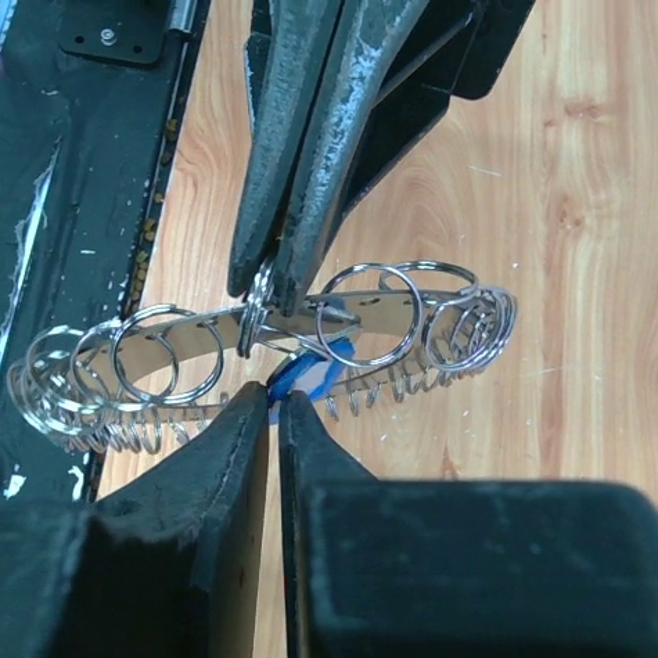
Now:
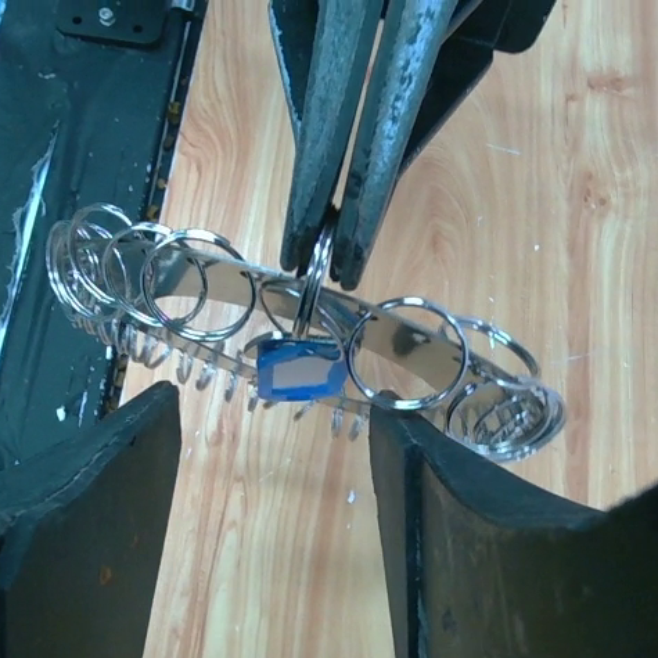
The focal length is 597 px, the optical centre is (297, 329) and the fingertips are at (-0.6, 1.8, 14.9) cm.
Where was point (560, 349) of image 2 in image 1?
[536, 362]
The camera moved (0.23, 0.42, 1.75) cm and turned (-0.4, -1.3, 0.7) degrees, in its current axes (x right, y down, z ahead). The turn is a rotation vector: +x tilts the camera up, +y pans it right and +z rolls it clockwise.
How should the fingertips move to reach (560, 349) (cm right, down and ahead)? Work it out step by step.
Match in image 1: (536, 362)
Lens distortion: small
With the camera's turn undone = (536, 362) rotated by (0.4, 1.3, -0.7) degrees = (552, 355)
Disparity in x = 552 - 560 = -8 px, too small to triangulate
Depth ~ 35.9 cm
Right of the camera = (x - centre x) * depth / focal length = (560 - 297) * 35.9 / 597 = 15.8 cm
Down from the camera = (y - centre y) * depth / focal length = (349 - 329) * 35.9 / 597 = 1.2 cm
Offset = (right, down, depth) - fingertips = (15.8, 1.2, 35.9) - (-0.6, 1.8, 14.9) = (16.4, -0.6, 21.0) cm
Is that point where the fingertips would close? no
